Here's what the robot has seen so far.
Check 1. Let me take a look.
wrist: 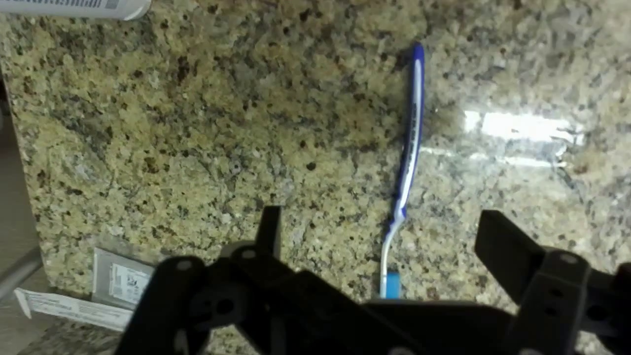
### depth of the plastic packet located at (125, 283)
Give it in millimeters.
329 mm

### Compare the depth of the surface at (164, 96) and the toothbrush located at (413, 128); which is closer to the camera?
The toothbrush located at (413, 128)

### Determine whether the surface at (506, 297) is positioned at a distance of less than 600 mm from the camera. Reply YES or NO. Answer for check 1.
YES

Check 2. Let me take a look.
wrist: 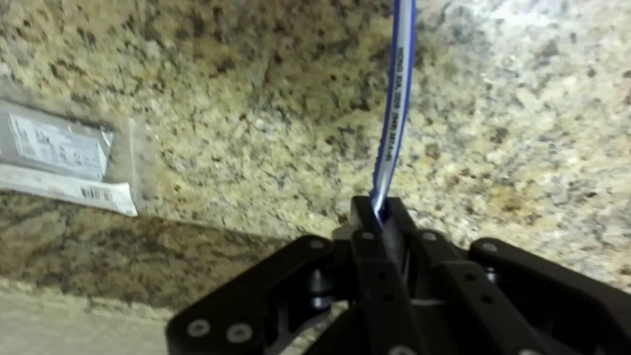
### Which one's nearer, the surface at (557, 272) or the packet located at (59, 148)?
The surface at (557, 272)

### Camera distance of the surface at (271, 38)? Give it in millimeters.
183 mm

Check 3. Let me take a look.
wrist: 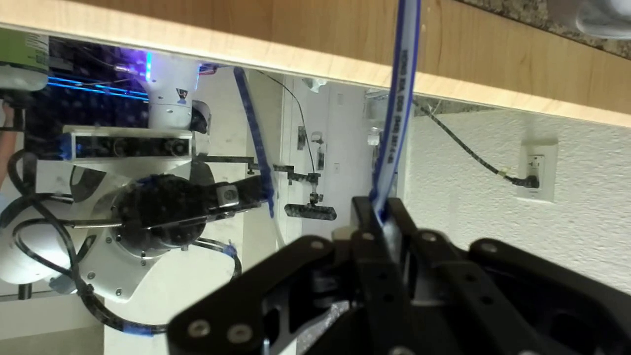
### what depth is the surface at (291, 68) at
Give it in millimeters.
211 mm

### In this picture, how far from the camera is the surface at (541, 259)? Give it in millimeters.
114 mm

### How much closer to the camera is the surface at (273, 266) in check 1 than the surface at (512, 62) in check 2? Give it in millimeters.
65 mm

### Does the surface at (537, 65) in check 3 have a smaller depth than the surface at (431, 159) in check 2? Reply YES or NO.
NO

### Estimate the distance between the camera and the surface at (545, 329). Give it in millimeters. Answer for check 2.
102 mm

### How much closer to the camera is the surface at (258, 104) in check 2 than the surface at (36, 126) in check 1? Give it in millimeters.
82 mm

